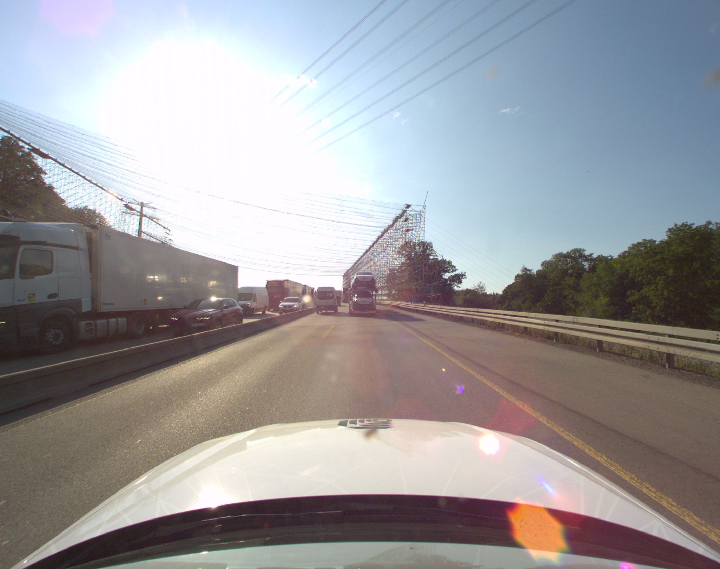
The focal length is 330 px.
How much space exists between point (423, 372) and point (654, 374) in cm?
431

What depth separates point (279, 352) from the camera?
9.23 meters

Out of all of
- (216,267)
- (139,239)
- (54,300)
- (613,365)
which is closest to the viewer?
(613,365)

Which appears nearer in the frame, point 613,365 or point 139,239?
point 613,365

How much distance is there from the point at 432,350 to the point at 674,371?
16.3ft

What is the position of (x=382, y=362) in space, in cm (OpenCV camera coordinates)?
(53, 180, 767)

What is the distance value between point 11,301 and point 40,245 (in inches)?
64.5

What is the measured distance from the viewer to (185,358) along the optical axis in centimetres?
861

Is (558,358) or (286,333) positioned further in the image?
(286,333)

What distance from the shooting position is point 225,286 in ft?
72.5

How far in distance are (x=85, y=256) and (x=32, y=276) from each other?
177 cm

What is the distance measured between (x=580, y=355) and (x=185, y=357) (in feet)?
33.1

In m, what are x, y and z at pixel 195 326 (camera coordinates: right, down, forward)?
(-6.60, 1.66, 13.31)

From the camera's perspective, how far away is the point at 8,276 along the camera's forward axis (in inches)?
333

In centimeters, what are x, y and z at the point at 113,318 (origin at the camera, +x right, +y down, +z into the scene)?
(-887, 121, 1194)

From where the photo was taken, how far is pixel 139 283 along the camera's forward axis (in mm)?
13166

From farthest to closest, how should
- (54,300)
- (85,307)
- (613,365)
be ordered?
(85,307) > (54,300) > (613,365)

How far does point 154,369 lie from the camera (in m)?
7.25

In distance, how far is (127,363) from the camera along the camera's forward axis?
272 inches

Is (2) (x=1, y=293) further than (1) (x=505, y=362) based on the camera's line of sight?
Yes

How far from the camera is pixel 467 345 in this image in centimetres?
1013

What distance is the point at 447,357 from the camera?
8.15 m

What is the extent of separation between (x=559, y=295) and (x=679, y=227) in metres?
21.3
